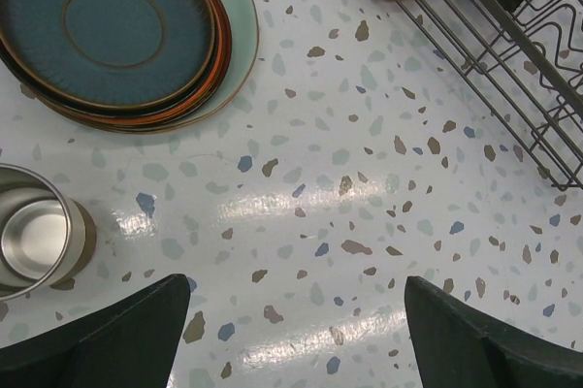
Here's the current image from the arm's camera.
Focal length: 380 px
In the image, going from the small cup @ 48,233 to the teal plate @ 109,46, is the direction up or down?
up

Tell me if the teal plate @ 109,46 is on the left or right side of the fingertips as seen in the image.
left

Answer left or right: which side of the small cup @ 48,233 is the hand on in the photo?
right

